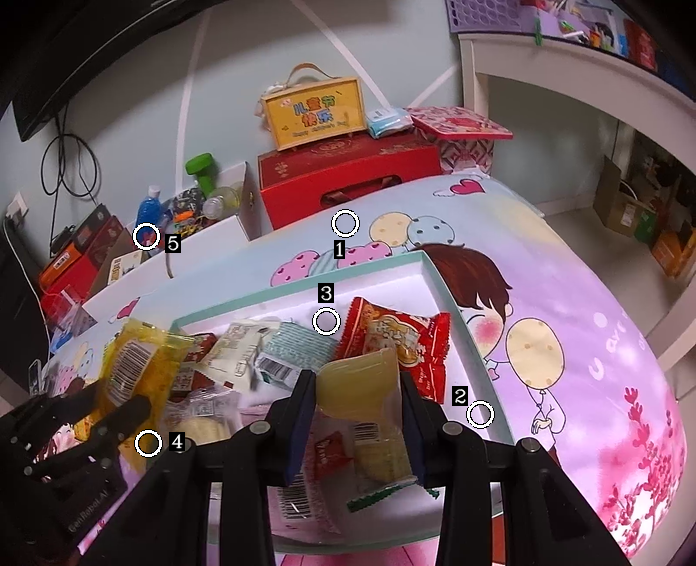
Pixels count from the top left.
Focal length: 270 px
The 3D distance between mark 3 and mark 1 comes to 0.165 metres.
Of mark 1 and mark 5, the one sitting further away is mark 5.
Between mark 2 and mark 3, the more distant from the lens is mark 3.
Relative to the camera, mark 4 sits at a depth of 0.132 metres.
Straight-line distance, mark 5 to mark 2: 0.728 metres.
